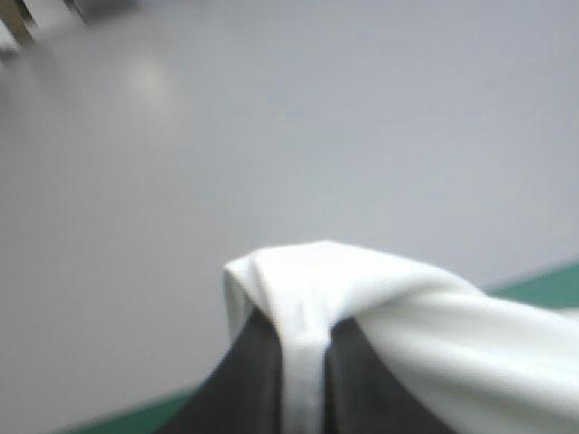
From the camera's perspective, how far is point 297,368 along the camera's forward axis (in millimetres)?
94

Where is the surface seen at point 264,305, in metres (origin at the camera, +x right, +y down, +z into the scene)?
(-0.005, 0.017, 0.108)

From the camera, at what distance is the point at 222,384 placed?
83 millimetres

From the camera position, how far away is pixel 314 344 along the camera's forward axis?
0.309 ft

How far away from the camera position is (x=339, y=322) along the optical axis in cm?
10.2

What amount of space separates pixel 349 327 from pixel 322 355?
0.010m

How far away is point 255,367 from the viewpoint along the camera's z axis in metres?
0.087

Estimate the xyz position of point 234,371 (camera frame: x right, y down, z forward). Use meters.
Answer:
(-0.008, 0.024, 0.087)

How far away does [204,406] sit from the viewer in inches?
3.03

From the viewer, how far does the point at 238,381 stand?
84 millimetres

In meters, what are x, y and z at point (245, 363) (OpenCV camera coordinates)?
(-0.007, 0.023, 0.089)

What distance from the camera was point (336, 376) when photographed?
85mm

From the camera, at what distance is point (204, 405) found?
0.077m
